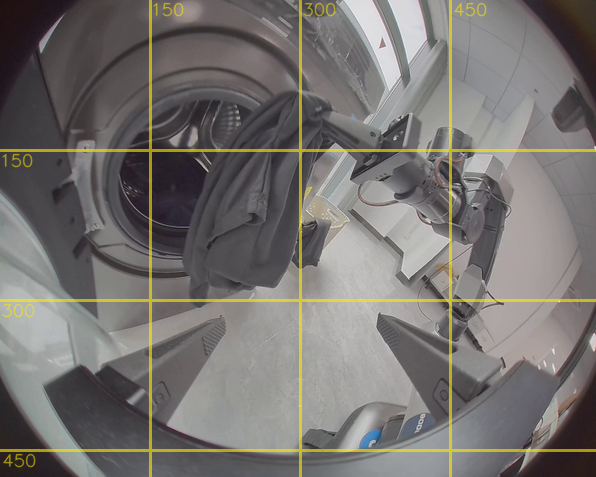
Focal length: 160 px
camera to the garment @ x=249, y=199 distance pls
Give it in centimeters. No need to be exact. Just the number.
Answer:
13
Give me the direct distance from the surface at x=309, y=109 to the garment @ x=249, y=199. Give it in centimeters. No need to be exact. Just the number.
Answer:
10
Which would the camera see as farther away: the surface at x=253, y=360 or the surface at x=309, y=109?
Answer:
surface at x=253, y=360
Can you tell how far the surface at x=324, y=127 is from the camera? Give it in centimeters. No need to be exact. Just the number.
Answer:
14
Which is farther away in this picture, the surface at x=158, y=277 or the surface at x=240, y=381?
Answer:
surface at x=240, y=381
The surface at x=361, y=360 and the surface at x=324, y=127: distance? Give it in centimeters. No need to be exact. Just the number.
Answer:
92
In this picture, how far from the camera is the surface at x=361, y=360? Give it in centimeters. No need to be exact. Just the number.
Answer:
65
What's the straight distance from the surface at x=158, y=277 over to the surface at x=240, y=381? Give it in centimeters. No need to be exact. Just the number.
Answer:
40
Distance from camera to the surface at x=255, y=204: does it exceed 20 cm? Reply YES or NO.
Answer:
NO.
